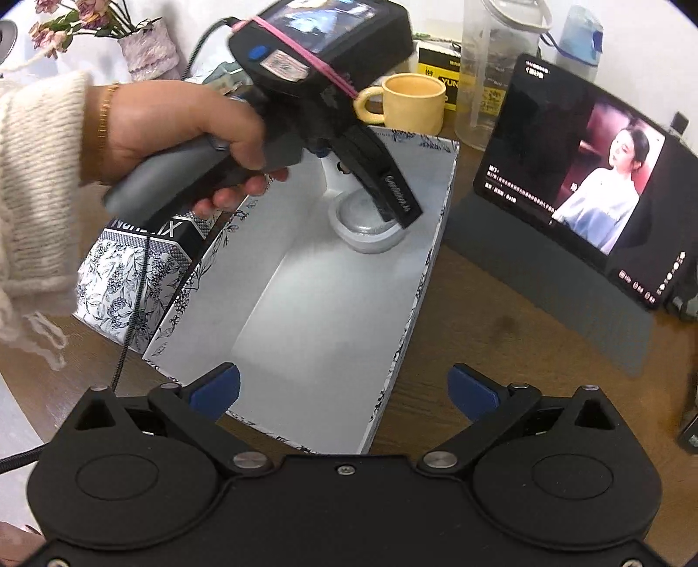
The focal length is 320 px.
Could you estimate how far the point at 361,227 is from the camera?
Around 31.4 cm
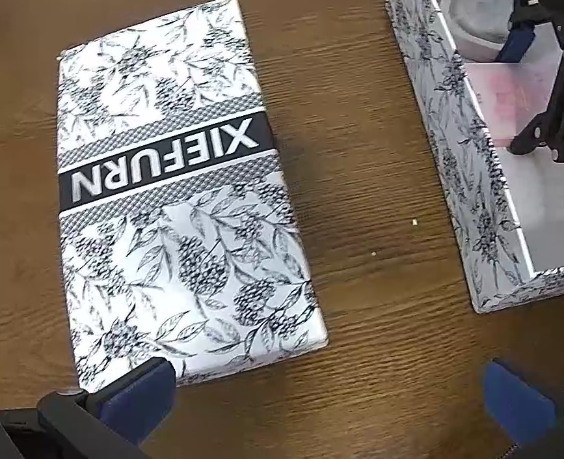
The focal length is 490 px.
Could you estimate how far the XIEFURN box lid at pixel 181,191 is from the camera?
Around 30.0 cm
